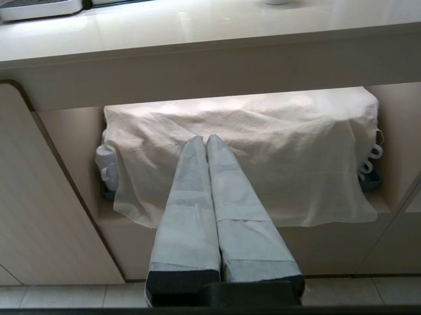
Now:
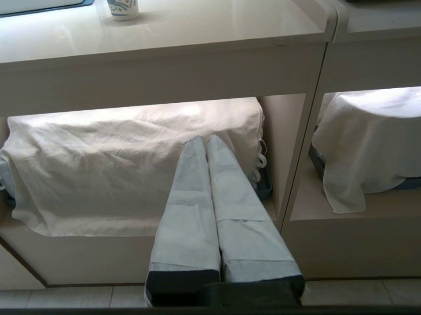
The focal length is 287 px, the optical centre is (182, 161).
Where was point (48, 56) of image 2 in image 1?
[236, 36]
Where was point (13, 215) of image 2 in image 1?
[114, 207]
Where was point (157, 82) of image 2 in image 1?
[338, 65]
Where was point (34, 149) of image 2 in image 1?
[139, 139]
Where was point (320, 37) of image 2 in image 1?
out of view
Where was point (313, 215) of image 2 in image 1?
out of view
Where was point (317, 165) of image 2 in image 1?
hidden
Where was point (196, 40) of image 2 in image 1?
[397, 20]
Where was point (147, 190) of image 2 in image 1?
[257, 182]
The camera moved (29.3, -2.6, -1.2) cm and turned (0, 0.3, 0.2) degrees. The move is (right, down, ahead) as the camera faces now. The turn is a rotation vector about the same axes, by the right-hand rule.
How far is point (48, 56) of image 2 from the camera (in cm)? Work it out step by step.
Same point in image 1: (236, 36)
Lens distortion: small
Without the rotation = (236, 36) rotated by (0, -0.3, -0.2) degrees = (234, 36)
Parallax in x = 234 - 48 = 186 px
Pixels from centre = 234 - 182 = 52 px
Depth = (focal length * move right - pixels from centre * move ahead) / parallax = (287 * 29.3 - 52 * (-1.2)) / 186 = (8409.1 - (-62.4)) / 186 = 8471.5 / 186 = 45.5 cm
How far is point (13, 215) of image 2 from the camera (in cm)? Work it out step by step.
Same point in image 1: (114, 207)
Lens distortion: small
Without the rotation = (114, 207) rotated by (0, -0.3, -0.2) degrees = (113, 207)
Parallax in x = 113 - 13 = 100 px
Pixels from centre = 113 - 182 = -69 px
Depth = (focal length * move right - pixels from centre * move ahead) / parallax = (287 * 29.3 - (-69) * (-1.2)) / 100 = (8409.1 - 82.8) / 100 = 8326.3 / 100 = 83.3 cm
